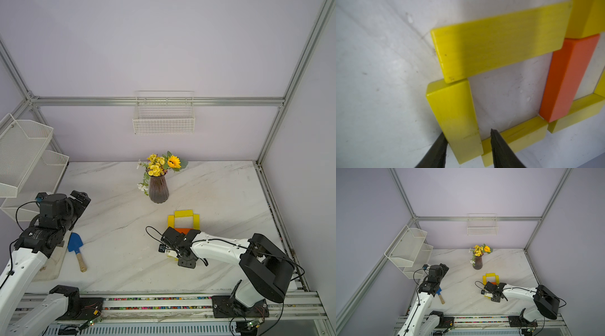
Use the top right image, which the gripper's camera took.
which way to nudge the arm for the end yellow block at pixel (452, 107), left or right It's left for the end yellow block at pixel (452, 107).
